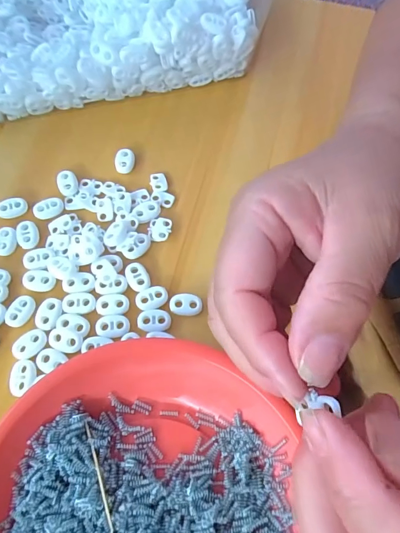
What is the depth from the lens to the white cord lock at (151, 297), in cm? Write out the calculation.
Opposite edges: (135, 298), (168, 298)
True size parallel to the image plane ≈ 2.3 cm
Size in pixels = 168 − 135 = 33 px
Focal length ≈ 380 px
Distance = focal length × true size / size in pixels = 380 × 2.3 / 33 = 26.5 cm
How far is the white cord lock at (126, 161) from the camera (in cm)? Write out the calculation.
Opposite edges: (124, 148), (124, 174)
True size parallel to the image plane ≈ 2.1 cm
Size in pixels = 174 − 148 = 26 px
Distance = focal length × true size / size in pixels = 380 × 2.1 / 26 = 30.7 cm
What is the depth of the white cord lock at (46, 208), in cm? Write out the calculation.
Opposite edges: (33, 214), (63, 203)
True size parallel to the image plane ≈ 2.5 cm
Size in pixels = √((63 − 33)² + (214 − 203)²) = 32 px
Distance = focal length × true size / size in pixels = 380 × 2.5 / 32 = 29.7 cm
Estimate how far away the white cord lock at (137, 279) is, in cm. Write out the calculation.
Opposite edges: (130, 263), (143, 290)
True size parallel to the image plane ≈ 2.1 cm
Size in pixels = √((143 − 130)² + (290 − 263)²) = 30 px
Distance = focal length × true size / size in pixels = 380 × 2.1 / 30 = 26.6 cm
